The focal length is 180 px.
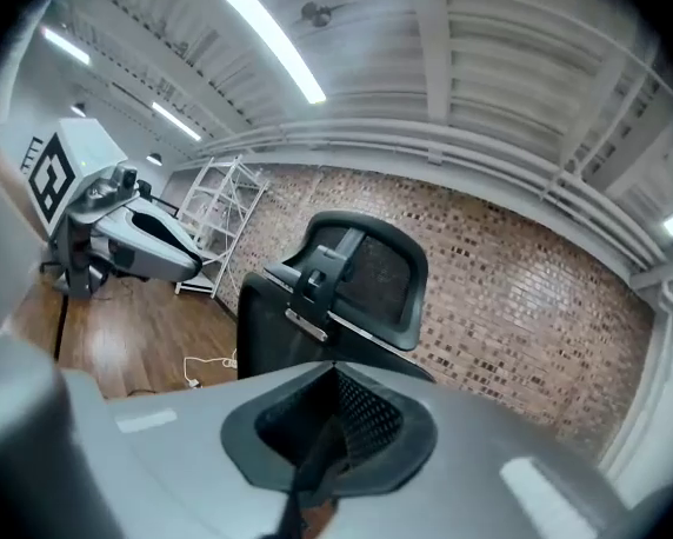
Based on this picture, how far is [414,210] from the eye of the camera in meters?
1.563

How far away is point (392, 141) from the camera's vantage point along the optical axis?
4.824 feet

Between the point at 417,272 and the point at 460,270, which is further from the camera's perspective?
the point at 460,270

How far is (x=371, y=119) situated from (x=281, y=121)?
178.6cm

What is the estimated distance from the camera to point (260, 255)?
216.7 cm

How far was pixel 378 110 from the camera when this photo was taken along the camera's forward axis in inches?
61.17

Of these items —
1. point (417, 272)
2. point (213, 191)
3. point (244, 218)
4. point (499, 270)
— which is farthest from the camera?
point (244, 218)

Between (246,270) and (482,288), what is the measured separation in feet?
8.512

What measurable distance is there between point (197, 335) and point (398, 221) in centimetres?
231.0

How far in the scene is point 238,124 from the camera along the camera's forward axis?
2.475 m

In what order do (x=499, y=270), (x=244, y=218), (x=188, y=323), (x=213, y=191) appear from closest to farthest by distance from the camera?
1. (x=499, y=270)
2. (x=188, y=323)
3. (x=213, y=191)
4. (x=244, y=218)

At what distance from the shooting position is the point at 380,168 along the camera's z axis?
70.80 inches

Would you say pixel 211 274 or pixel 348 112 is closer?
pixel 348 112

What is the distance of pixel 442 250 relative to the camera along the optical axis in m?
1.386

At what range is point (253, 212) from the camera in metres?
2.462

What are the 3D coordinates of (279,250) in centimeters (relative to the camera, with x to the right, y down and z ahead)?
(-68.4, -23.4, 206.6)

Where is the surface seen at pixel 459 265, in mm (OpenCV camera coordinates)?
(1021, -39, 1305)

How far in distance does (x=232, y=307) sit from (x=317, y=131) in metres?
2.495

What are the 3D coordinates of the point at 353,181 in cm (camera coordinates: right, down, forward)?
(19.4, -100.1, 190.5)

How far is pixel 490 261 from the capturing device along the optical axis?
1206 millimetres

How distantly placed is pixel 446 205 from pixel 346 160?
129.5cm

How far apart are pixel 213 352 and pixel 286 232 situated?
60.19 inches

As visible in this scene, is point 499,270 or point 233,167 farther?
point 233,167
